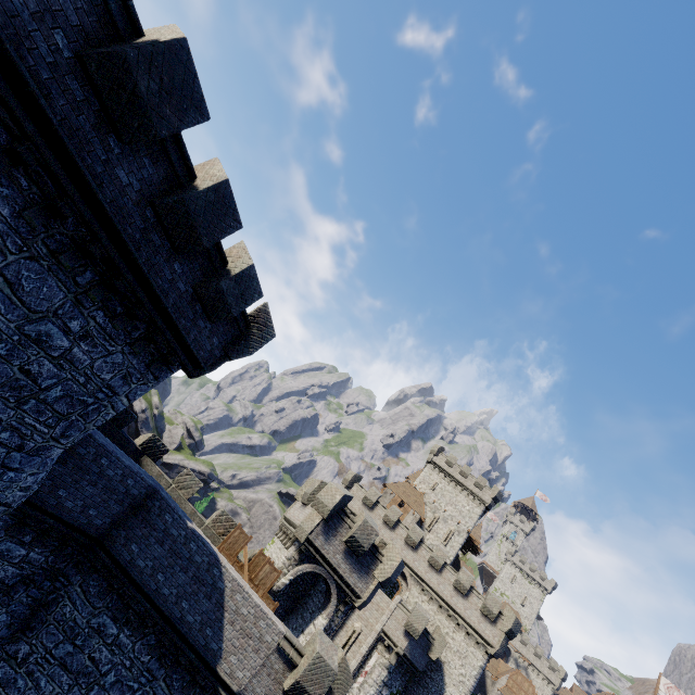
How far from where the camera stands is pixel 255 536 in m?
73.8

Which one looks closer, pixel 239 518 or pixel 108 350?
pixel 108 350

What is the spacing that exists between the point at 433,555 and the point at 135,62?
42.0 meters

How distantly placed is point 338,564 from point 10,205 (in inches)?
845

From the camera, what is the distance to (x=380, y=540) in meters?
23.8

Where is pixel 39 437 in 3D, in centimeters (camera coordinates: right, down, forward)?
(-811, 236, 916)

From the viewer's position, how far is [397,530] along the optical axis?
125ft

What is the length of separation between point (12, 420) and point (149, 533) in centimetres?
836

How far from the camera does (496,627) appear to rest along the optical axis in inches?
1287

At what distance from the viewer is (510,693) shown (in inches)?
2297

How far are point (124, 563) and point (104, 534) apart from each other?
53.6 inches

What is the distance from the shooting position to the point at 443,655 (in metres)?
31.9

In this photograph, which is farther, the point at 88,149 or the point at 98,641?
the point at 98,641

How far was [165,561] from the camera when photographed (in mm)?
14266

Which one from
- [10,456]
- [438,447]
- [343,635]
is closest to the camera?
[10,456]

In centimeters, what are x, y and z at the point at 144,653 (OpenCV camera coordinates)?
(-794, 1199, 1362)

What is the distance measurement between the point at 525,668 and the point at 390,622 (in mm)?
67433

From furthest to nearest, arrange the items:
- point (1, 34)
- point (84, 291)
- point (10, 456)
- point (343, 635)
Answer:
point (343, 635) → point (10, 456) → point (84, 291) → point (1, 34)

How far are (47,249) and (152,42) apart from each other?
176 inches

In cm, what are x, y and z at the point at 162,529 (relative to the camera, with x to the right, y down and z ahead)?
(-775, 761, 1454)

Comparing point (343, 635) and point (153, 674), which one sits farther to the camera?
point (343, 635)

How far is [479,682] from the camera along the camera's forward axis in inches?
2426

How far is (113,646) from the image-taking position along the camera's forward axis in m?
13.4
